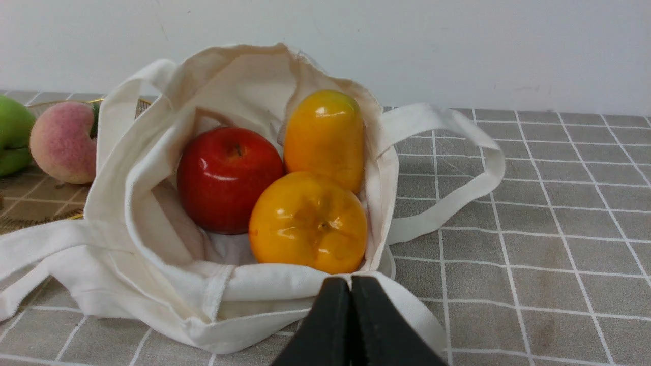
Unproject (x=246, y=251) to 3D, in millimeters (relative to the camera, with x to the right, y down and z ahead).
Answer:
(-47, 39, 275)

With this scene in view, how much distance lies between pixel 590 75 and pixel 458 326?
1.084 feet

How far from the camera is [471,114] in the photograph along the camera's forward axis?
481 mm

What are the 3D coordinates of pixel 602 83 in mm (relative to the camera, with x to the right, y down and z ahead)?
(277, -104, 463)

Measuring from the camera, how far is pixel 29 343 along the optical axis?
25.5cm

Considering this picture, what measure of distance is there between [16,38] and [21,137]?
0.221 m

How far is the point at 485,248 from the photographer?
1.050 ft

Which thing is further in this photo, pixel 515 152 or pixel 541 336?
pixel 515 152

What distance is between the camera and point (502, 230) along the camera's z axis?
0.335 meters

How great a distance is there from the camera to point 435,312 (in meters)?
0.274

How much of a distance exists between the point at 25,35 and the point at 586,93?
2.040 feet

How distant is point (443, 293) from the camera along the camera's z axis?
28.7 centimetres

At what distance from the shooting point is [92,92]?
1.858ft

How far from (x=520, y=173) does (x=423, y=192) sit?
9.1cm

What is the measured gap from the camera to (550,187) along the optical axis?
14.99 inches

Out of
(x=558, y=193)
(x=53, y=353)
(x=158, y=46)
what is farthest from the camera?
(x=158, y=46)

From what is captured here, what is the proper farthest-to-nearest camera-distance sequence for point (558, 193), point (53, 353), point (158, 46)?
point (158, 46), point (558, 193), point (53, 353)

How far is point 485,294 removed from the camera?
0.287 metres

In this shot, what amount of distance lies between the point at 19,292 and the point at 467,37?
1.399ft

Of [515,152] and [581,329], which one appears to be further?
[515,152]

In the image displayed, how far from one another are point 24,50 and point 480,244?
1.819 feet

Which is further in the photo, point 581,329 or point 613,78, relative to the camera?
point 613,78

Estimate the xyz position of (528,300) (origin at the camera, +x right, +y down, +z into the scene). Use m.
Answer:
(0.124, 0.069, 0.285)
